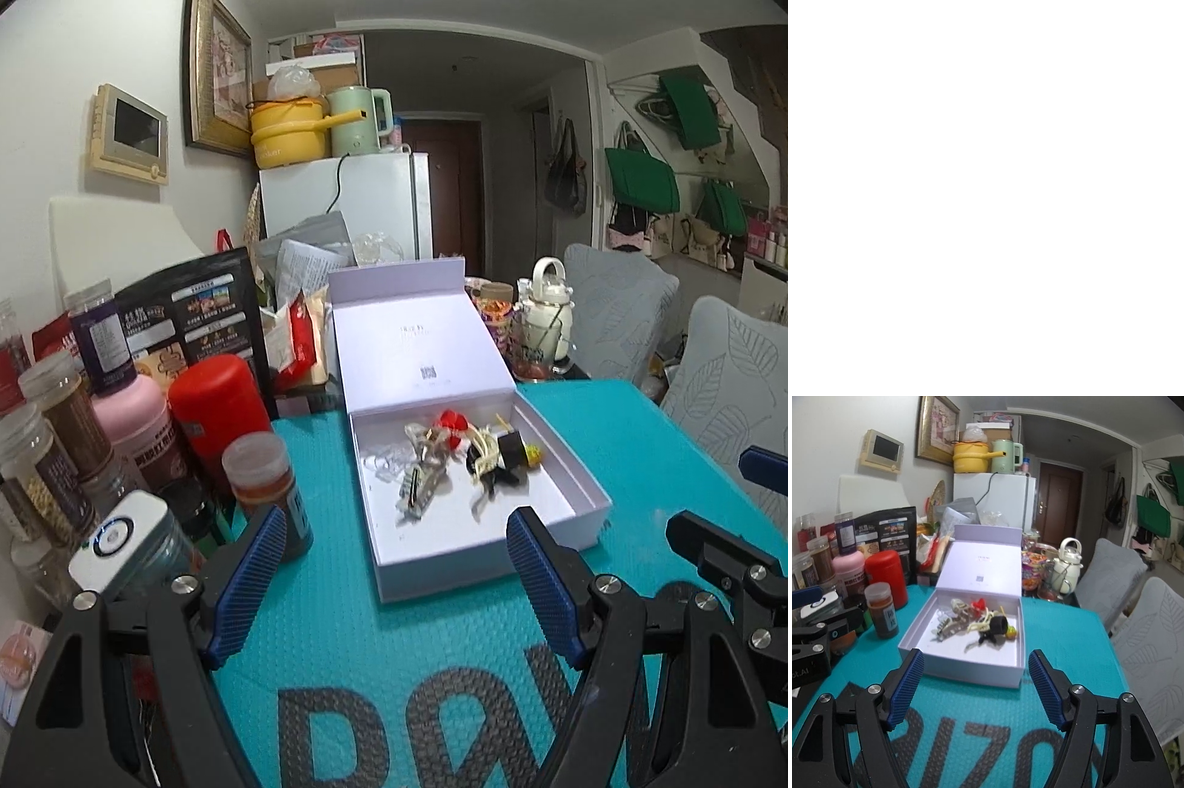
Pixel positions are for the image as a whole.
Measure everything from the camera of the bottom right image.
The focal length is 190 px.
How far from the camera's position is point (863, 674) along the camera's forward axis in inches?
10.91

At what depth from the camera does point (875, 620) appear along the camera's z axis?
343mm

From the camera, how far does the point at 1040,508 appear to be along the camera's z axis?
138.92 inches

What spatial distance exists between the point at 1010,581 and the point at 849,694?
0.459 metres

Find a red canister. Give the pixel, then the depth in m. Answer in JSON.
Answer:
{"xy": [887, 574], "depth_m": 0.418}

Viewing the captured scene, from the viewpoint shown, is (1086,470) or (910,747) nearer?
(910,747)

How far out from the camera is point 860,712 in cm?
5.2

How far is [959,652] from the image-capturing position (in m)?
0.364

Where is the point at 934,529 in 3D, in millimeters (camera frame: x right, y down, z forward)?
(-228, -273, 750)

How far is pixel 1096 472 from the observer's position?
2.479 metres

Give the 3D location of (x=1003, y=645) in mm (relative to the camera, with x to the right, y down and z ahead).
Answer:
(35, 115, 391)

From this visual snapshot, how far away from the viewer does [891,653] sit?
33.8 cm

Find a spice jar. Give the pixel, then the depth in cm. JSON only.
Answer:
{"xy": [884, 613], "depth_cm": 34.2}

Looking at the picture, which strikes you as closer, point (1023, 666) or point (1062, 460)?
point (1023, 666)

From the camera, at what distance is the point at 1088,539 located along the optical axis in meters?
3.013

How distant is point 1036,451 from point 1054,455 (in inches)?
14.59

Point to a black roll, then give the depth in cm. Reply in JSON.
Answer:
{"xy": [998, 624], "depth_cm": 37.5}

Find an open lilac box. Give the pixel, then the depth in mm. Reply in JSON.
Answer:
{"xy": [962, 674], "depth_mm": 295}

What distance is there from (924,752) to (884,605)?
0.934 feet

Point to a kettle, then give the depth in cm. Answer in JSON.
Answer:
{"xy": [1067, 564], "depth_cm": 58.4}

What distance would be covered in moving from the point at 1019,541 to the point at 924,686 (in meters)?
0.505

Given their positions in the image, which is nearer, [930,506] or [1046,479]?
[930,506]
